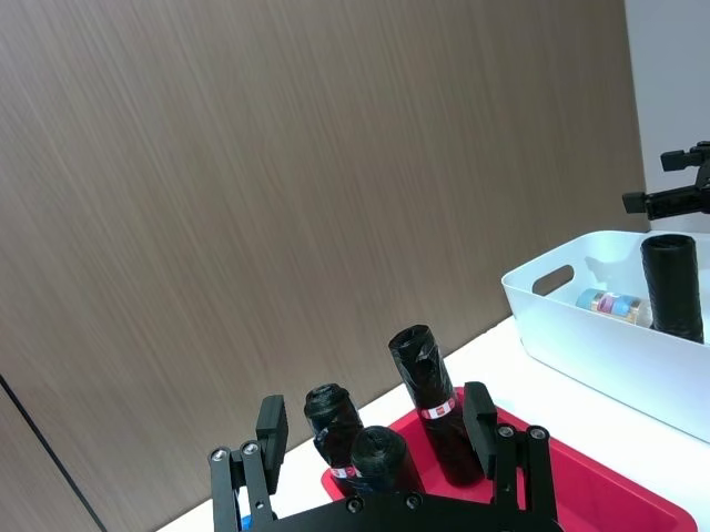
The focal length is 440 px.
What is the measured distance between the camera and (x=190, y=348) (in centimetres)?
50.3

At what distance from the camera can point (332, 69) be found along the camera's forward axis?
0.532 metres

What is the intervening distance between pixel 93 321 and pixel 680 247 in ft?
1.915

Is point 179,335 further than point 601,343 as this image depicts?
Yes

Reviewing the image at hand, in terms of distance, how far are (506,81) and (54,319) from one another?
2.147 ft

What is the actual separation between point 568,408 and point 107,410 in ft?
1.676

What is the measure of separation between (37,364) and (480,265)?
1.886 feet

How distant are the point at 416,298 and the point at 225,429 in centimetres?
30.6

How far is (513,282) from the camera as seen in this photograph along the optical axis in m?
0.588

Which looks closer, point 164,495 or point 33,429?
point 33,429

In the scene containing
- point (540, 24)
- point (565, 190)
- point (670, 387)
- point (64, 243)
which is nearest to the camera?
point (670, 387)

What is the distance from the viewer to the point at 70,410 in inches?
18.02

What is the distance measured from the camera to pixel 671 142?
73.7 cm

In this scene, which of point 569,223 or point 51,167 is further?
point 569,223

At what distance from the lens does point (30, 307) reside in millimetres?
433

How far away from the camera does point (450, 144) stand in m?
0.620

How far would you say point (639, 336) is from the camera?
399mm

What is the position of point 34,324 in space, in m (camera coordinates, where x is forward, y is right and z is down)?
(0.436, -0.324, 0.064)

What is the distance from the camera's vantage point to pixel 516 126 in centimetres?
66.4

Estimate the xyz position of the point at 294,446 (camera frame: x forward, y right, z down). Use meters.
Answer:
(0.577, -0.083, 0.246)

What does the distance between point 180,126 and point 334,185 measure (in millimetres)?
190

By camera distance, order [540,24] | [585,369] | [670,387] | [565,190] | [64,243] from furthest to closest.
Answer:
[565,190]
[540,24]
[585,369]
[64,243]
[670,387]

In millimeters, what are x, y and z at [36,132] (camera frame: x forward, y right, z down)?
(417, -310, -124)
